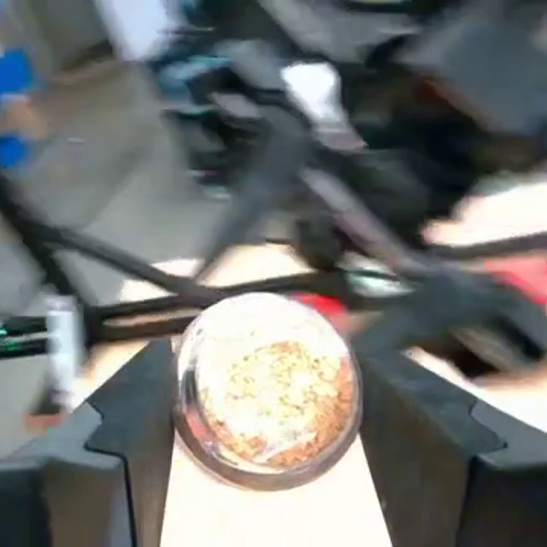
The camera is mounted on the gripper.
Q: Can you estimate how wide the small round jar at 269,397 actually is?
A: Approx. 3.1 cm
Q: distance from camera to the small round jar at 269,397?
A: Approx. 8.1 cm
